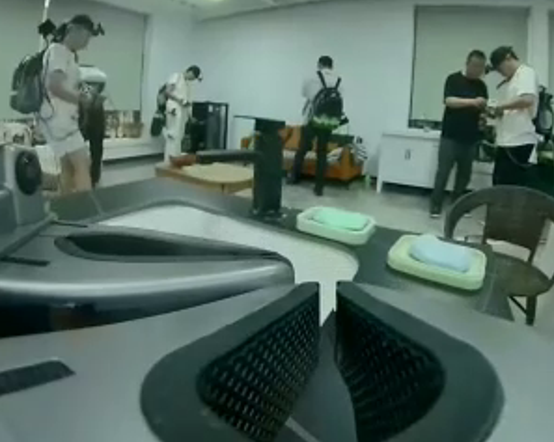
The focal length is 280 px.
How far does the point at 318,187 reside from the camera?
10.482 ft

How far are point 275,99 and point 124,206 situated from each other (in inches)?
158.02

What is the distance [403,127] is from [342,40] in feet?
5.075

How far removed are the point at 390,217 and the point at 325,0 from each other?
3.245 m

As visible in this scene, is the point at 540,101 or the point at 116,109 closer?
the point at 540,101

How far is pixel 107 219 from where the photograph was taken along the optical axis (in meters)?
0.517

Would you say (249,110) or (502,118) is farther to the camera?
(249,110)

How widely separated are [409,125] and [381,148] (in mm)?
671

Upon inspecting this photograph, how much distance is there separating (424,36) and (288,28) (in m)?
2.076

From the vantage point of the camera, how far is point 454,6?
243.4cm

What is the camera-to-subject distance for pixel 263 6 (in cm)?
365.7

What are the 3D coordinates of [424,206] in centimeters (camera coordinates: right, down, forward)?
(160.5, -10.9, 284.2)

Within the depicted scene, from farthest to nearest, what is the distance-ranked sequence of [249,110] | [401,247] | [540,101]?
[249,110]
[540,101]
[401,247]

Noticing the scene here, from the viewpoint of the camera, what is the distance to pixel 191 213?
601 millimetres

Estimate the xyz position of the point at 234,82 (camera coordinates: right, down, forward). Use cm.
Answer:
(-79.0, -228.4, 438.1)

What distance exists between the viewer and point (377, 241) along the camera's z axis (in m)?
0.438

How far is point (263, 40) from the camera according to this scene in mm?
3890

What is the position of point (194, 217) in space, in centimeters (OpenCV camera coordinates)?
(-16.7, -0.4, 58.2)

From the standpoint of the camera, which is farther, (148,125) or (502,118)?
(148,125)

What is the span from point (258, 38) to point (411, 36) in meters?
2.439

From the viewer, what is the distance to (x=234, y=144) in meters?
4.737

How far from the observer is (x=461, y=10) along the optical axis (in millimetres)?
2403

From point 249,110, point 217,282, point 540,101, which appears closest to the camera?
point 217,282
